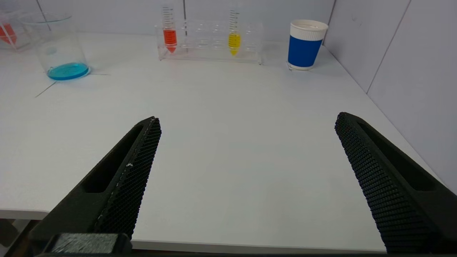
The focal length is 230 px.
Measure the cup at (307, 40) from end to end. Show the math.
True size ≈ 10.7 cm
Endpoints: (305, 69), (309, 20)
Size in pixels = √((309 - 305)² + (69 - 20)²) = 49 px
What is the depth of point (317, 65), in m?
0.55
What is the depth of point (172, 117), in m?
0.36
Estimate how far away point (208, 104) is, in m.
0.39
